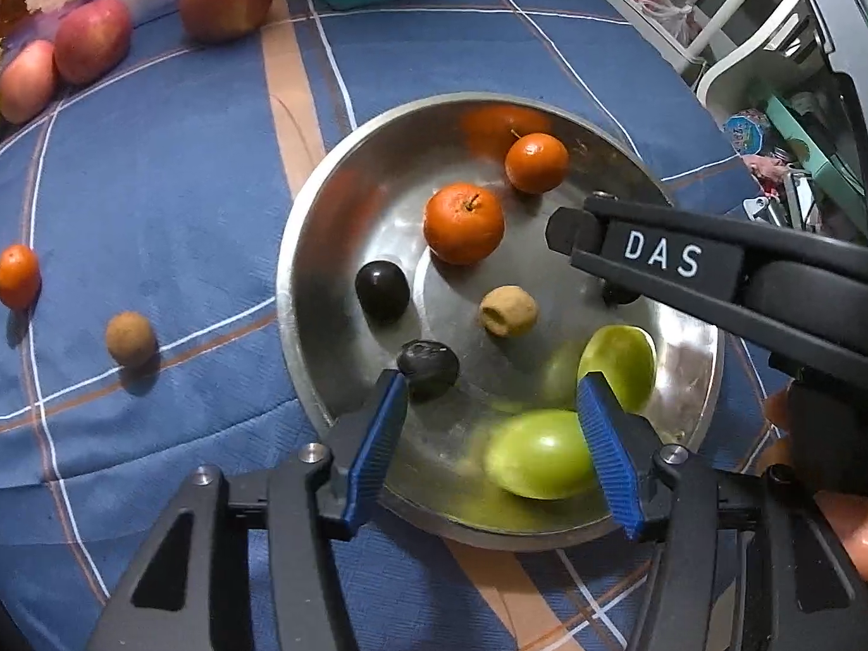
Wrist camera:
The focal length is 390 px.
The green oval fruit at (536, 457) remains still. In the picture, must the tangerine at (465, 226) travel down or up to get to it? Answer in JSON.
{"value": "down"}
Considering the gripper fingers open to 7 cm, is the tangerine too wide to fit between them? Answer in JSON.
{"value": false}
